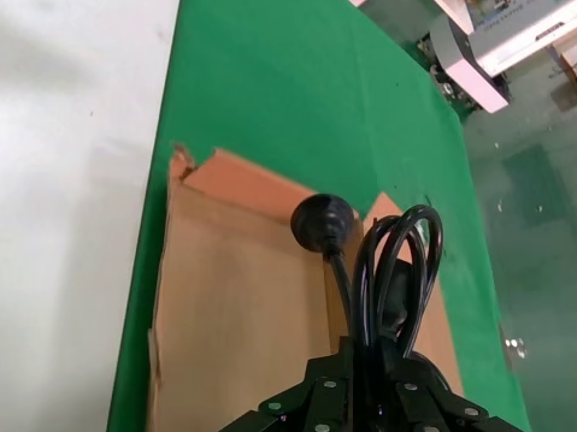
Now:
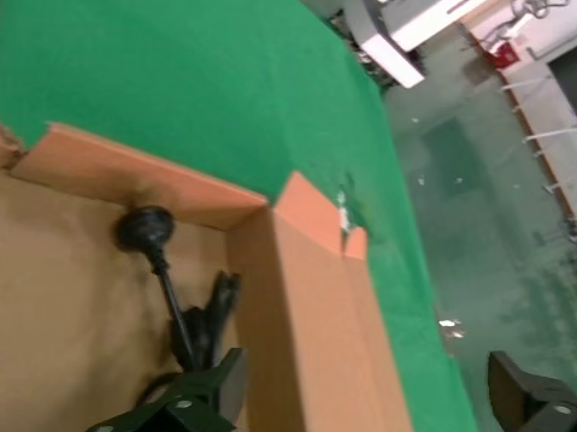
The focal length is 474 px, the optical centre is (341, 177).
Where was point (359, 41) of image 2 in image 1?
[444, 65]
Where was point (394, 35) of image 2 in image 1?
[480, 60]
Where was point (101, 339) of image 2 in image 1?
[235, 310]
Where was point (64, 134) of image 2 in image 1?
[223, 157]
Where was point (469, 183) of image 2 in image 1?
[551, 212]
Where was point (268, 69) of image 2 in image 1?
[361, 101]
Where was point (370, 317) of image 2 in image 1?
[439, 325]
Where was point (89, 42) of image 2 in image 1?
[230, 83]
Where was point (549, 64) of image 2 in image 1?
out of view
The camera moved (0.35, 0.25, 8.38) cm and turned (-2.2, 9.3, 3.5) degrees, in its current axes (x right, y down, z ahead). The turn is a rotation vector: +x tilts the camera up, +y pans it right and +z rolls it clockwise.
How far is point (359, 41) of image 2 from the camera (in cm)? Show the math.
In image 1: (444, 65)
Lens distortion: small
With the camera's turn undone = (444, 65) rotated by (2.2, -9.3, -3.5) degrees = (359, 44)
Parallax in y = 44 - 41 = 3 px, too small to triangulate
Estimated depth: about 271.7 cm
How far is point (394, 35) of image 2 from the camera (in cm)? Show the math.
In image 1: (480, 60)
Lens distortion: small
With the camera's turn undone = (480, 60) rotated by (2.2, -9.3, -3.5) degrees = (393, 39)
Parallax in y = 39 - 35 = 4 px, too small to triangulate
Estimated depth: about 277.3 cm
